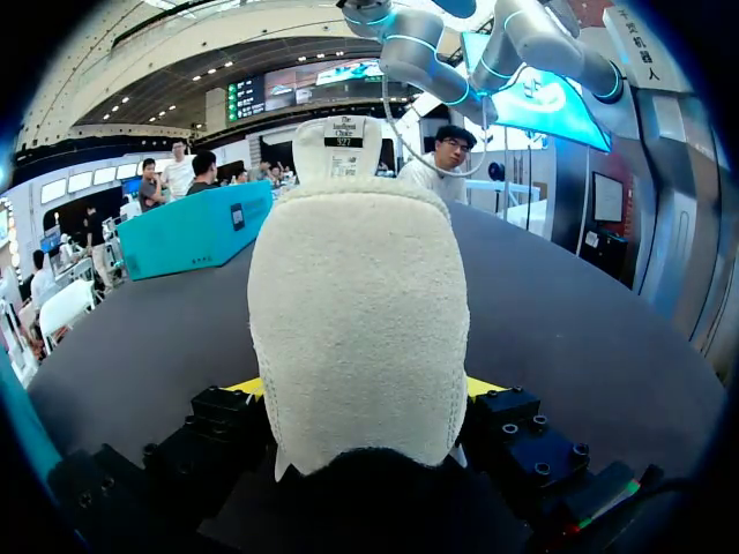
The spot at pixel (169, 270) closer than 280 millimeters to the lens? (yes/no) no
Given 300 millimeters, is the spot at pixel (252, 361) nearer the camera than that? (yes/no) yes
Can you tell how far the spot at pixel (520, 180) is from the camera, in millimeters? 2831
